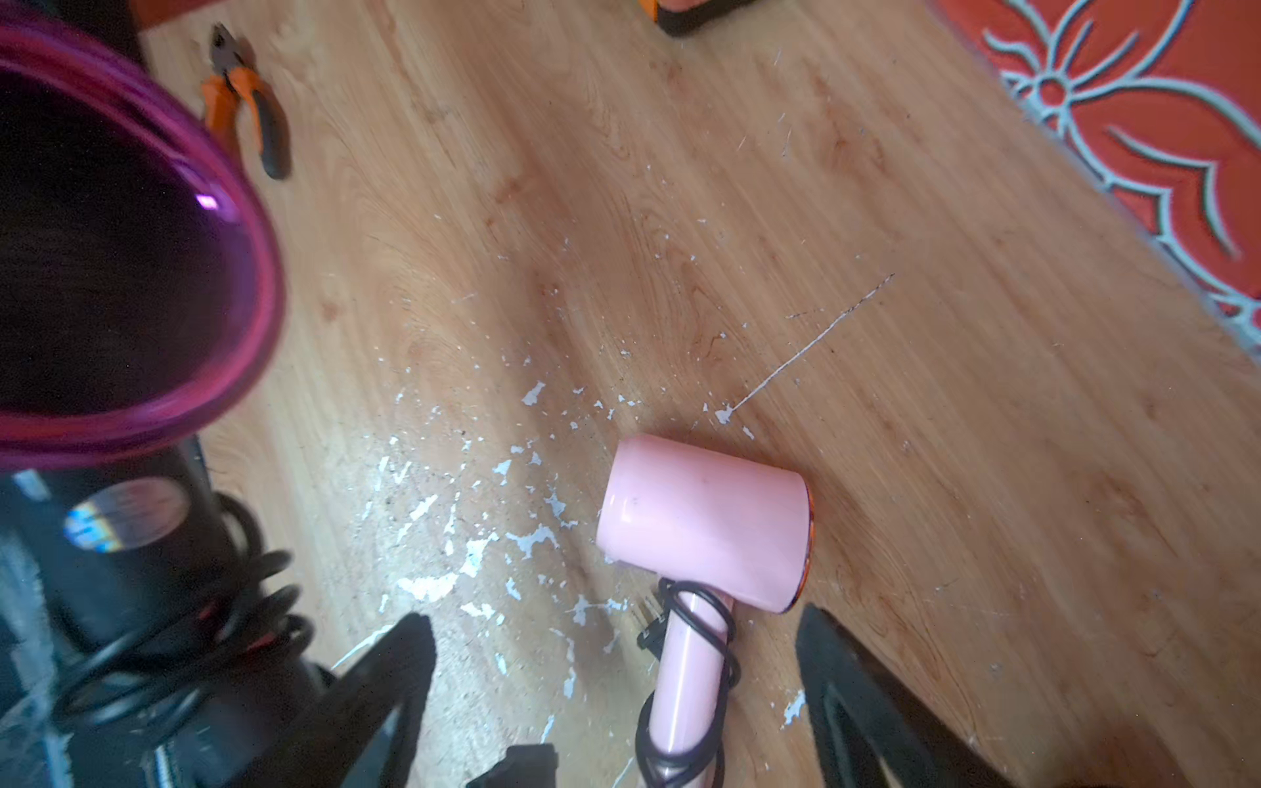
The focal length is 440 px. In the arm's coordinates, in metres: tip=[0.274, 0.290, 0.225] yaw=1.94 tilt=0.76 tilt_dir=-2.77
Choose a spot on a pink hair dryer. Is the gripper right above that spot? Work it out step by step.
Pink hair dryer: at (707, 518)
Where the gripper would land: (620, 562)
Offset right in the picture ~ 0.047 m
Offset up in the picture ~ 0.026 m
Picture right, in the arm's axes = (cos(yaw), sin(yaw)) = (cos(1.94), sin(1.94)) = (-0.361, 0.933)
Picture up, in the arm's axes = (-sin(yaw), cos(yaw)) = (-0.933, -0.361)
Move = offset right * picture right + offset up * picture up = 0.047 * (-0.361, 0.933) + 0.026 * (-0.933, -0.361) = (-0.041, 0.034) m
Goal = tip + move = (0.274, 0.290) + (-0.041, 0.034) = (0.233, 0.324) m
Length of the move = sqrt((-0.041)**2 + 0.034**2) = 0.053 m
Lined up (within 0.02 m)? 0.053 >= 0.02, so no
